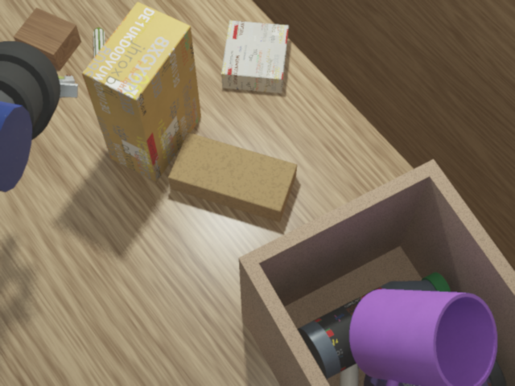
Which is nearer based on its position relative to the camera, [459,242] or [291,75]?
[459,242]

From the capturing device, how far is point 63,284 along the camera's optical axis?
863 millimetres

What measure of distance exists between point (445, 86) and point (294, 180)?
0.614 meters

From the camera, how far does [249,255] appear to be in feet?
2.283

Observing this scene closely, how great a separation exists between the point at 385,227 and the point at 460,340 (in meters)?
0.140

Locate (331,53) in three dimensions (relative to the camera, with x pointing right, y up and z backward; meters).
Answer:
(0.157, 0.294, -1.714)

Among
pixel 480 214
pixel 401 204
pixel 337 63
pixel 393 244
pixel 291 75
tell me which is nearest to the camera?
pixel 401 204

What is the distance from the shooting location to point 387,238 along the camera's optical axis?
83.0 cm

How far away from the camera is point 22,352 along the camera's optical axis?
0.831 meters

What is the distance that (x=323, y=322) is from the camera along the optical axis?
0.742 meters

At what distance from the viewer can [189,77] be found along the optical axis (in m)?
0.859

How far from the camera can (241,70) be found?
3.099 feet

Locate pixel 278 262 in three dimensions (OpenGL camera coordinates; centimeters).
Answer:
(1.8, -6.1, -71.7)

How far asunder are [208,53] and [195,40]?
0.99 inches

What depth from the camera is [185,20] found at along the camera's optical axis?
101.4cm

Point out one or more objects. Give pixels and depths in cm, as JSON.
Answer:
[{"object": "box", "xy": [232, 177], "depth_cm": 88.5}]

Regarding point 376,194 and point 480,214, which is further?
point 480,214

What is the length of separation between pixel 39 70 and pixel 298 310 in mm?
367
